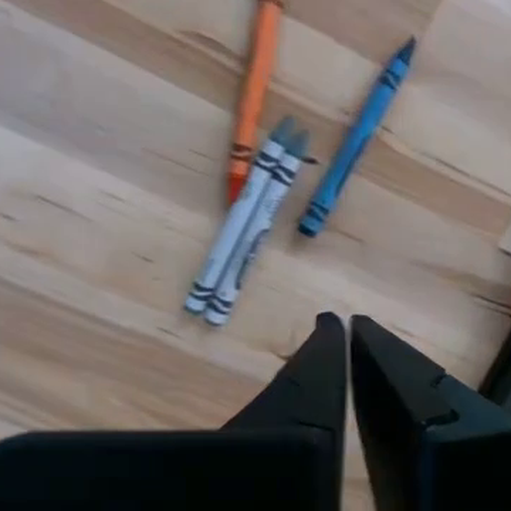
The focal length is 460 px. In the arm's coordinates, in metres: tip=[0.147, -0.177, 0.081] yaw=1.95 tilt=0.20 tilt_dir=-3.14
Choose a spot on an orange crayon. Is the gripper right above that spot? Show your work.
Orange crayon: pixel (260, 68)
Where the gripper would land: (316, 261)
Error right in the picture ≈ -0.022 m
Error up in the picture ≈ 0.079 m
Picture right, in the arm's axes = (cos(yaw), sin(yaw)) = (cos(1.95), sin(1.95)) = (-0.370, 0.929)
Picture up, in the arm's axes = (-sin(yaw), cos(yaw)) = (-0.929, -0.370)
Move = error right · picture right + error up · picture up = -0.022 · (-0.370, 0.929) + 0.079 · (-0.929, -0.370) = (-0.065, -0.050) m
Goal = tip + move = (0.147, -0.177) + (-0.065, -0.050) = (0.082, -0.227) m
Length of the move = √((-0.065)² + (-0.050)²) = 0.082 m
Lined up (within 0.02 m)? 0.082 ≥ 0.02, so no
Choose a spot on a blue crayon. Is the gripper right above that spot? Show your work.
Blue crayon: pixel (386, 87)
Where the gripper would land: (316, 261)
Error right in the picture ≈ 0.029 m
Error up in the picture ≈ 0.073 m
Picture right, in the arm's axes = (cos(yaw), sin(yaw)) = (cos(1.95), sin(1.95)) = (-0.370, 0.929)
Picture up, in the arm's axes = (-sin(yaw), cos(yaw)) = (-0.929, -0.370)
Move = error right · picture right + error up · picture up = 0.029 · (-0.370, 0.929) + 0.073 · (-0.929, -0.370) = (-0.079, 0.000) m
Goal = tip + move = (0.147, -0.177) + (-0.079, 0.000) = (0.068, -0.177) m
Length of the move = √((-0.079)² + 0.000²) = 0.079 m
Lined up (within 0.02 m)? 0.079 ≥ 0.02, so no
